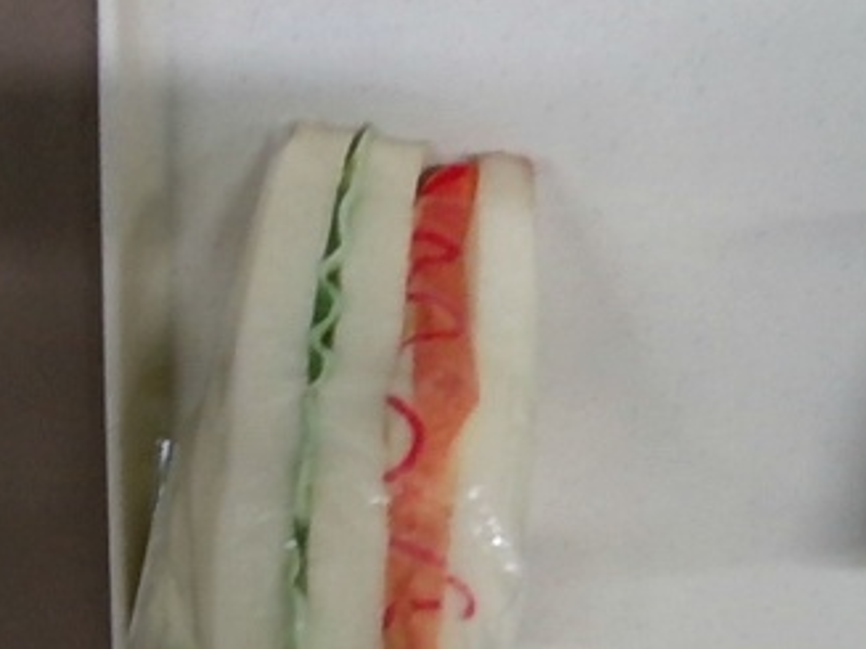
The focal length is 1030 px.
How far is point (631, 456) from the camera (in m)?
0.223
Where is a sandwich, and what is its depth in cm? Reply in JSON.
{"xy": [356, 568], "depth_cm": 15.4}
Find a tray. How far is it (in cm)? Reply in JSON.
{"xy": [740, 38], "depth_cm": 19.6}
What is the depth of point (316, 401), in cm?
16.7
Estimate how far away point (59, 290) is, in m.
0.209
